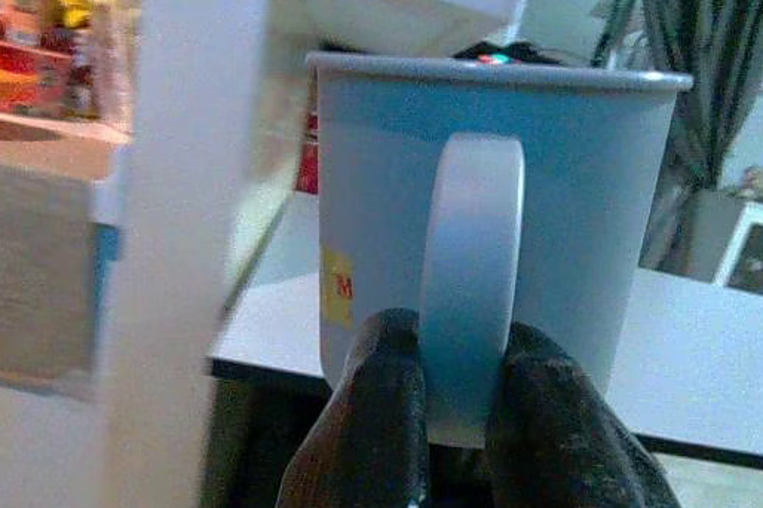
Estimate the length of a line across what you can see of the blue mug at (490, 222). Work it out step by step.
Physical span: about 5.8 cm
Edges: (477, 445), (500, 66)
Span in the image = sqrt((500 - 477)^2 + (445 - 66)^2) = 380 px
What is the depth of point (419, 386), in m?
0.075
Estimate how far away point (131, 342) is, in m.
0.520
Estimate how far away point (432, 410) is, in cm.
8.7
